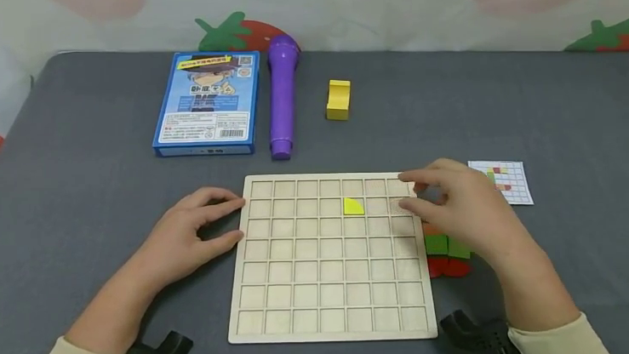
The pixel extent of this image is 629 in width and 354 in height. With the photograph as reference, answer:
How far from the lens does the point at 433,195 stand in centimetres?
48.9

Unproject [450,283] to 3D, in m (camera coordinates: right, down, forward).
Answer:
(0.157, 0.135, 0.510)

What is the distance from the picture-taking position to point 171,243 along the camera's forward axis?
47.2cm

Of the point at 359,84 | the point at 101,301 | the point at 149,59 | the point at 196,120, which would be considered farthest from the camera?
the point at 149,59

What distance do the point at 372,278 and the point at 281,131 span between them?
0.243 metres

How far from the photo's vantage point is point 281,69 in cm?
65.1

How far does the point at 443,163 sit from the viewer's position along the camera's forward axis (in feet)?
1.579

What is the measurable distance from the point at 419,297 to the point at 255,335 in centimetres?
18.5

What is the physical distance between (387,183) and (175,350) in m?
0.319

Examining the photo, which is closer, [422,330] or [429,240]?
[422,330]

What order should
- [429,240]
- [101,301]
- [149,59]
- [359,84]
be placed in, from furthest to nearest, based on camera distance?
[149,59], [359,84], [429,240], [101,301]

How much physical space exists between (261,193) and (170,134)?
0.506 ft

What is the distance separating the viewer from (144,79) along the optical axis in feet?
2.358

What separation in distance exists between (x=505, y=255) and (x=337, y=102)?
342 millimetres

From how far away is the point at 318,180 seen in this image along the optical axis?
58.2 cm

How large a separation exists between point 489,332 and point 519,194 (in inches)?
8.93

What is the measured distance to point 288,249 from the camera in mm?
536

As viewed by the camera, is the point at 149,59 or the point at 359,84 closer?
the point at 359,84

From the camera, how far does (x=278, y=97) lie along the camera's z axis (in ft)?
2.062

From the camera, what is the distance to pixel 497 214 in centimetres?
41.1

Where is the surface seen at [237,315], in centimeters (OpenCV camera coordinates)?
(-8.3, 16.7, 49.9)

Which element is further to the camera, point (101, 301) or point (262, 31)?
point (262, 31)

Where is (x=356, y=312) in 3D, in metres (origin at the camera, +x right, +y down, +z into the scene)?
(0.047, 0.165, 0.497)
